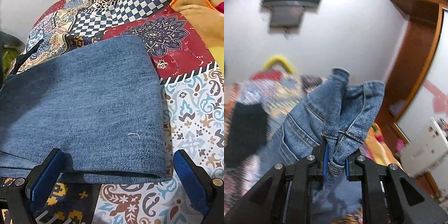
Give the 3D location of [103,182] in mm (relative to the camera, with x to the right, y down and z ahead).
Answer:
(-6, 54, 104)

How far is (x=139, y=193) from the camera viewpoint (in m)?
0.097

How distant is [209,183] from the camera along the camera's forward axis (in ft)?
0.204

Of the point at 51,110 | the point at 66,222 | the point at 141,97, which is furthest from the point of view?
the point at 51,110

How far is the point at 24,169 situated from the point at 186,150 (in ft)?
0.493

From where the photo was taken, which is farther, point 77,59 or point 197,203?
point 77,59

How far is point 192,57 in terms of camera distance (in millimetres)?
158

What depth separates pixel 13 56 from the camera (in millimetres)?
1424

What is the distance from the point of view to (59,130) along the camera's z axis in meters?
0.137

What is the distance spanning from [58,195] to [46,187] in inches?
1.23

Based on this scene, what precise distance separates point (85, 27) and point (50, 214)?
0.374m

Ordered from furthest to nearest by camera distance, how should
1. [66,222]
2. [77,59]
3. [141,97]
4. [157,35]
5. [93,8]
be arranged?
[93,8] > [157,35] > [77,59] > [141,97] > [66,222]

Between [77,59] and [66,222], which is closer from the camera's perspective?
[66,222]

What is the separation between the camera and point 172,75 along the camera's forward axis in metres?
0.164

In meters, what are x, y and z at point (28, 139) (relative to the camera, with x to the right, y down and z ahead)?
(-0.089, 0.029, 0.138)

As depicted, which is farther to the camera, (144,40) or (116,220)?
(144,40)

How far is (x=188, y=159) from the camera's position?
87 millimetres

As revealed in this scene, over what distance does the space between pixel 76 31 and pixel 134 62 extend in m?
0.239

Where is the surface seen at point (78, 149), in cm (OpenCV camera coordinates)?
(-2.8, 3.1, 11.9)

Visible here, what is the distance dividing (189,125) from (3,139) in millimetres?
210

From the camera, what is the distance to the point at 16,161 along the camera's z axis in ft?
0.407

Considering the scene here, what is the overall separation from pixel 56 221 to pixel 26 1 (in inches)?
69.69

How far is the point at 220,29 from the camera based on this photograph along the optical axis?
0.477 feet
